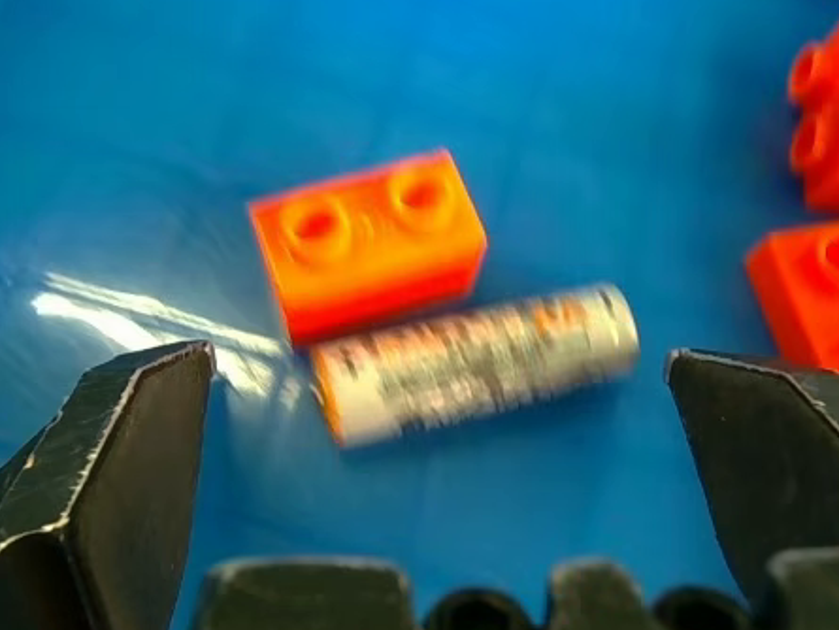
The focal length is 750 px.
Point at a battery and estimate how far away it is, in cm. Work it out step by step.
Position in the image: (423, 376)
Edges: (320, 398), (636, 328)
Apparent size = sqrt((636 - 320)^2 + (398 - 328)^2) = 324 px
Actual size ≈ 4.7 cm
Distance = focal length * actual size / apparent size = 750 * 4.7 / 324 = 10.9 cm
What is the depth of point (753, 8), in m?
0.15
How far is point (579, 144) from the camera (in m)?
0.14
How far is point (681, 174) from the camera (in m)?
0.14
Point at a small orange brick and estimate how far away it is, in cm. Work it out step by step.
Position in the image: (368, 248)
Edges: (270, 276), (476, 215)
Apparent size = sqrt((476 - 270)^2 + (276 - 215)^2) = 215 px
Actual size ≈ 3.0 cm
Distance = focal length * actual size / apparent size = 750 * 3.0 / 215 = 10.5 cm
